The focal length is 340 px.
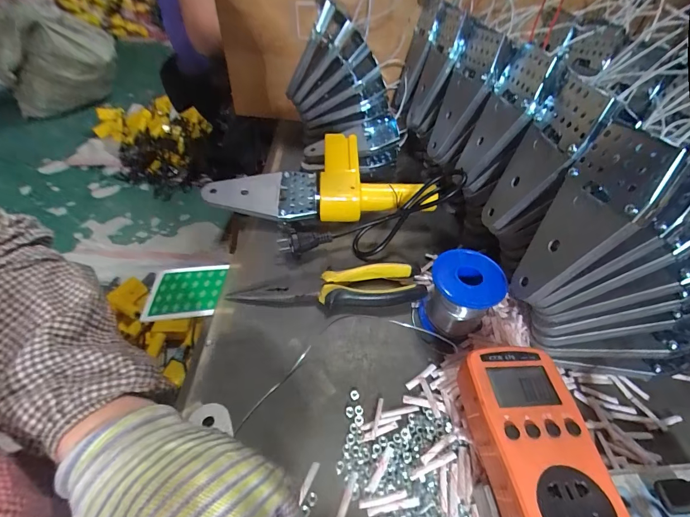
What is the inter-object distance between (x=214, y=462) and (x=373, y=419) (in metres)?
0.130

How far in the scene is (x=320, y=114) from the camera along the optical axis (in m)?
0.507

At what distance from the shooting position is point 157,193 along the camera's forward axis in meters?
1.857

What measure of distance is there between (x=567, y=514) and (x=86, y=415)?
27.1cm

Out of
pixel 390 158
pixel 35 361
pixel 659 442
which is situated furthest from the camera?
pixel 390 158

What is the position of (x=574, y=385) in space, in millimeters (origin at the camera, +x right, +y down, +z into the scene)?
(202, 111, 293)

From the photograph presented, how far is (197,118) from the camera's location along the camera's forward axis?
79.64 inches

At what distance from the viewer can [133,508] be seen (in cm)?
15.3

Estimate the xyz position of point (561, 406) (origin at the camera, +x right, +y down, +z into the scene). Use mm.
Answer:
(141, 96, 218)

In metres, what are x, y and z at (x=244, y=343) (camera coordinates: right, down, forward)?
(-0.088, 0.075, 0.303)

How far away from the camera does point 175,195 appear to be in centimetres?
185.0

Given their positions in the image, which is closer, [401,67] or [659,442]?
[659,442]

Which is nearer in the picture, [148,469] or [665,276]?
[148,469]

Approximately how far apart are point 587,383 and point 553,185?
0.583 ft

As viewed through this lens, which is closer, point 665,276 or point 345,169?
point 665,276

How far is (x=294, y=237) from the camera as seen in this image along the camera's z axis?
35.5cm

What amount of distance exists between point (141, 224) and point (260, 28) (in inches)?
55.73

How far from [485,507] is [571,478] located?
5.5 centimetres

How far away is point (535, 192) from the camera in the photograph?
0.904ft

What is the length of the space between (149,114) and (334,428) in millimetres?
2464

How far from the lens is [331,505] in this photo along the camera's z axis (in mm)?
226

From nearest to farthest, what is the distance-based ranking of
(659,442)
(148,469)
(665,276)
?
(148,469)
(665,276)
(659,442)

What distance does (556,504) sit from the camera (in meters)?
0.181
